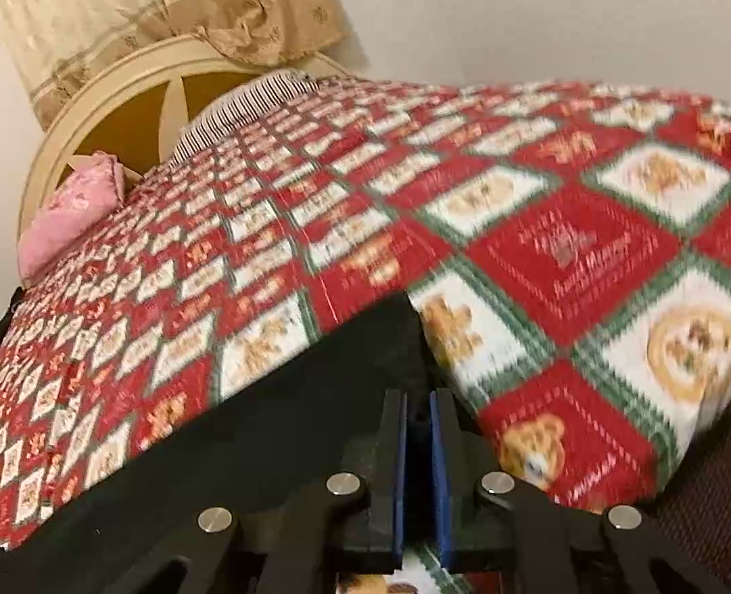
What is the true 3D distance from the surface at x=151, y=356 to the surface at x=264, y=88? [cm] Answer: 135.1cm
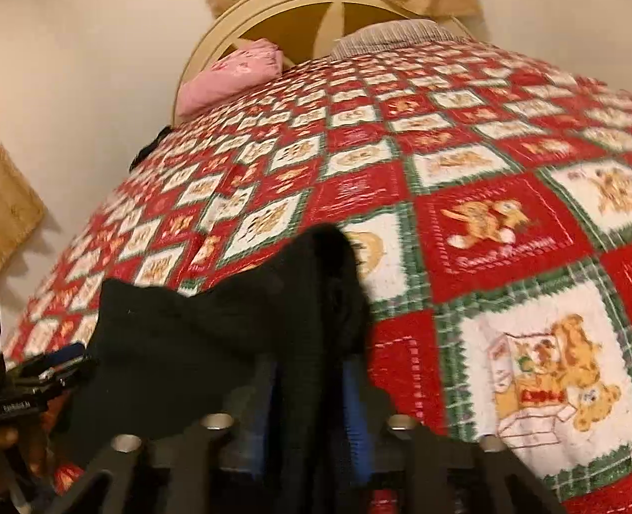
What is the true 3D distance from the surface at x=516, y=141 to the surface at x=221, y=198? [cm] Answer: 37.5cm
